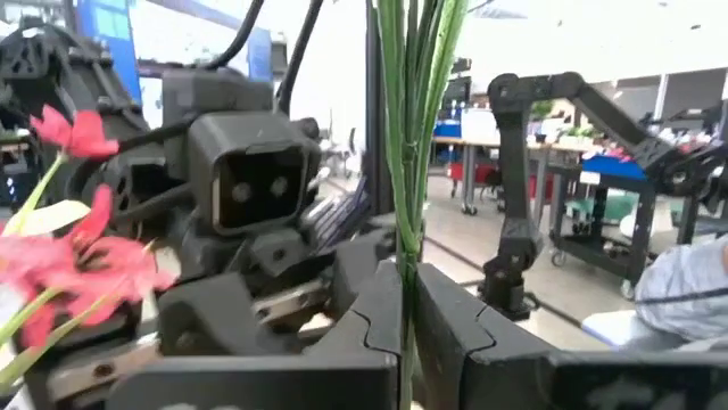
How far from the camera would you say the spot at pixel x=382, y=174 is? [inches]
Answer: 18.9 inches.
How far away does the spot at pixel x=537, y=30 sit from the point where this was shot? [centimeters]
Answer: 508.3 centimeters.
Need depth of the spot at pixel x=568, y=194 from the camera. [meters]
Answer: 3.326 meters.
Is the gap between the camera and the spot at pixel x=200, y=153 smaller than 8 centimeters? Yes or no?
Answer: No.
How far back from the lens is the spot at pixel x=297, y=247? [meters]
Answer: 0.180 meters.
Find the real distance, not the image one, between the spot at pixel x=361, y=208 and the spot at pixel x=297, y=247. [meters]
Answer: 0.309 meters.
